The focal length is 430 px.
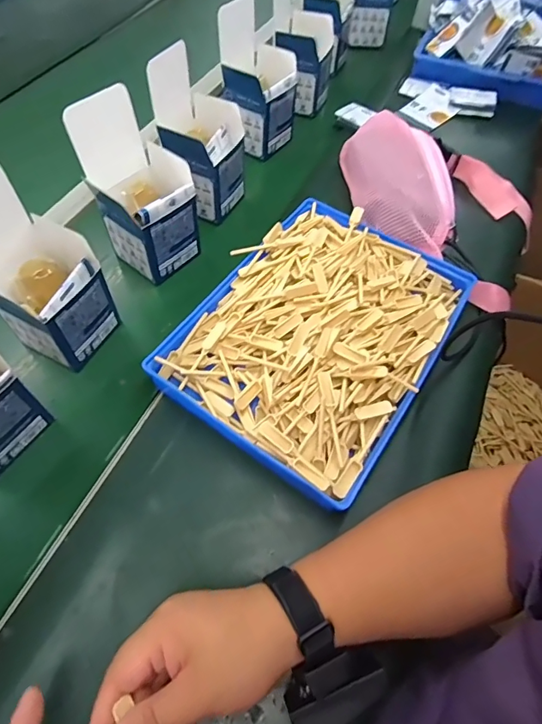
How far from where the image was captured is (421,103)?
2.490 ft

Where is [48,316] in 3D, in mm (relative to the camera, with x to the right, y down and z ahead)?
(-207, -43, 388)

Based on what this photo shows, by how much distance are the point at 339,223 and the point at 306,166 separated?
22.6 cm

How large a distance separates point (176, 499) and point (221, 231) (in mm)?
453

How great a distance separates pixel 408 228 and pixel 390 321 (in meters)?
0.14

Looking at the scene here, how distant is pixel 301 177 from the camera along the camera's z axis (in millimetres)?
701

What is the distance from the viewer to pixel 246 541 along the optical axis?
38.5 centimetres

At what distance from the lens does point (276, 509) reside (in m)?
0.40

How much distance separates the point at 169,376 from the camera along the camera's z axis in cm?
43.9

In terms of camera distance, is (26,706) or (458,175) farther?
(458,175)

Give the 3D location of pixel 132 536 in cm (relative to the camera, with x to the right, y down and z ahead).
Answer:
(-12.3, 15.3, 37.9)

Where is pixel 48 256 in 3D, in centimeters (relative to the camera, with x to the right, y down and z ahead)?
(-23.3, -11.1, 43.3)

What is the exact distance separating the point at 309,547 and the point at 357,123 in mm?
643

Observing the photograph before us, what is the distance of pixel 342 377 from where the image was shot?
1.394 feet

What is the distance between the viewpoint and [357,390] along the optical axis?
1.359 ft

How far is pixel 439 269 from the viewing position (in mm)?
513

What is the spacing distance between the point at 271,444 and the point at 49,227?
1.038 ft

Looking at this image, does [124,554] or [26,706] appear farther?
[124,554]

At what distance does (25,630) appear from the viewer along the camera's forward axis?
0.34 meters

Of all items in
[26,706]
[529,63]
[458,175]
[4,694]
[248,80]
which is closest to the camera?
[26,706]

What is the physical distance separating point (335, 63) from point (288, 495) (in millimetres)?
820

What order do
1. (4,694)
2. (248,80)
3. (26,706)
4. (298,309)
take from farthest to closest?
(248,80) > (298,309) > (4,694) > (26,706)

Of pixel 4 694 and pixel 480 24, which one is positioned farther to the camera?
pixel 480 24
